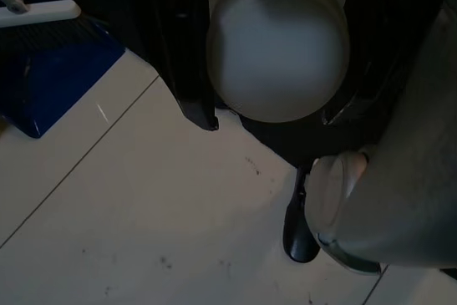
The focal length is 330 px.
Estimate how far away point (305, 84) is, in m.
0.079
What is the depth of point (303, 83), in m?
0.079
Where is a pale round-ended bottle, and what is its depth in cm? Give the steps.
Pixel: (276, 48)
Opposite edges: (207, 38), (348, 38)
Span in the image = 348 - 207 = 141 px
Actual span ≈ 3.2 cm
Distance = focal length · actual span / span in the image = 330 · 3.2 / 141 = 7.5 cm
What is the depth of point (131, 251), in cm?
58.2
